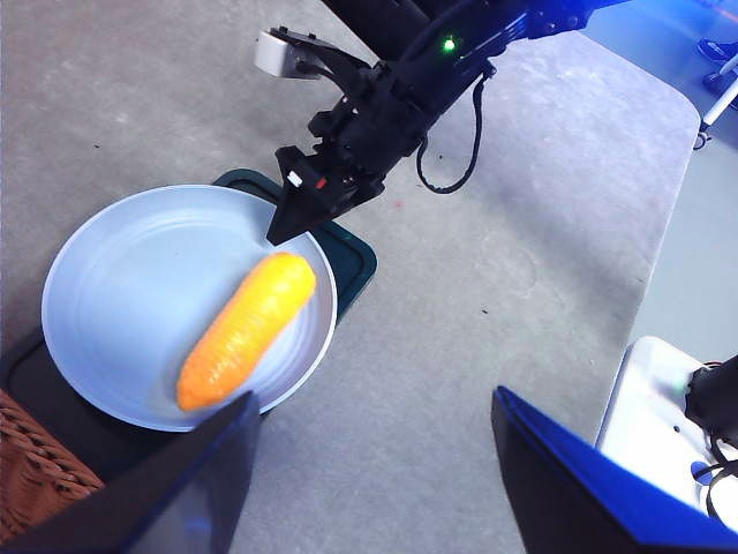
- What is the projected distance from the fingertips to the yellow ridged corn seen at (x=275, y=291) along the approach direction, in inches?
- Approximately 10.1 inches
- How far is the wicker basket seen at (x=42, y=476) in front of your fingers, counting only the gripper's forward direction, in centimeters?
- Approximately 11.9 centimeters
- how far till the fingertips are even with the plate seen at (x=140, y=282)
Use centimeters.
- Approximately 27.7 centimeters
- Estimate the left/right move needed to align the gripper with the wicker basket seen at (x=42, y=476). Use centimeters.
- Left by 17.9 centimeters
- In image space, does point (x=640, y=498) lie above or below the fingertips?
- Below
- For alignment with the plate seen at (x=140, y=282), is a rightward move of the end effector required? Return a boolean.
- False
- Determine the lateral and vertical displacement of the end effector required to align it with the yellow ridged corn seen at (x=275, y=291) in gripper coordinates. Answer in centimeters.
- Left by 7.8 centimeters and down by 7.5 centimeters
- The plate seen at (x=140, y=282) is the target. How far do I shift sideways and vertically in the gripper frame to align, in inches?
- Left by 7.3 inches and down by 3.0 inches
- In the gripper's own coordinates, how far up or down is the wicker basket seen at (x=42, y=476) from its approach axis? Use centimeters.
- Down by 12.5 centimeters
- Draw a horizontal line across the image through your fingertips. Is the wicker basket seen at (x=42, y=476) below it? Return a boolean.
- True
